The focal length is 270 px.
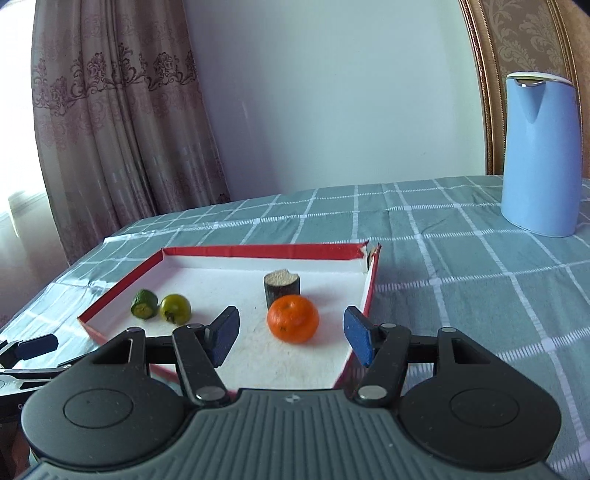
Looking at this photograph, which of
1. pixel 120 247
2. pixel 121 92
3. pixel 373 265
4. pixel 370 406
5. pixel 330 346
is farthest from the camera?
pixel 121 92

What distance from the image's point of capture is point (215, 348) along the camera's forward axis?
9.3cm

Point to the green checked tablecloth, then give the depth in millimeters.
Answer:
(461, 258), 280 millimeters

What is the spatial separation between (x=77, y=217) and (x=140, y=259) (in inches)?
23.98

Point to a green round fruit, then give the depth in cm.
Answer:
(175, 307), 26.7 cm

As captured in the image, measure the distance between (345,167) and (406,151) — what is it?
265mm

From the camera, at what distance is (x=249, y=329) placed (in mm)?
258

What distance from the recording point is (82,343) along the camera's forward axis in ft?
0.89

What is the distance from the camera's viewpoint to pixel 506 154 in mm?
323

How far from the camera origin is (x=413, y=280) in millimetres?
269

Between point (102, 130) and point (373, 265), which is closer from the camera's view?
point (373, 265)

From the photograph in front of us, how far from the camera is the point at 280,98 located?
1073mm

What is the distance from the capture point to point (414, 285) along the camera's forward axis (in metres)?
0.26

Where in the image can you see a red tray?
(121, 291)

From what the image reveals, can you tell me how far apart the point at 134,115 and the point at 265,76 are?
1.917 feet

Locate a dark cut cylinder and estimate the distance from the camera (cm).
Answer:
(281, 288), 25.6 cm

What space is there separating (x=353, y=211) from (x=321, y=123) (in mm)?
731

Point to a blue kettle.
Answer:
[540,155]

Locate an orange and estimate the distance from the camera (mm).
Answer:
(292, 318), 217 mm

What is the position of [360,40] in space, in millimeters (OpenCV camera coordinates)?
(260, -775, 804)

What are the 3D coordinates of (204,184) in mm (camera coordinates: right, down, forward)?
(-434, -308, 1313)

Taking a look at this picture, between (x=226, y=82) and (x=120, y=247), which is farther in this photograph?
(x=226, y=82)

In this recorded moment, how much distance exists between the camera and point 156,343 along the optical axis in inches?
3.29
